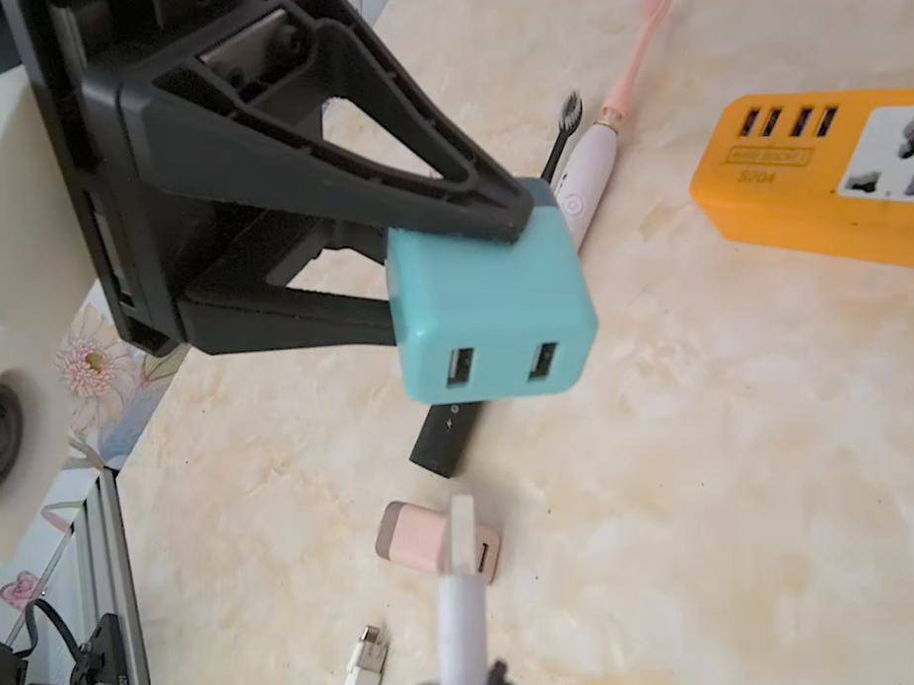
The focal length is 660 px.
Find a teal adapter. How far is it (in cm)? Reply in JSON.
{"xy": [492, 307], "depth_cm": 12.9}
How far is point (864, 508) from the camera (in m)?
0.219
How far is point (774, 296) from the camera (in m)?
0.267
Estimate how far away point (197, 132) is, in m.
0.125
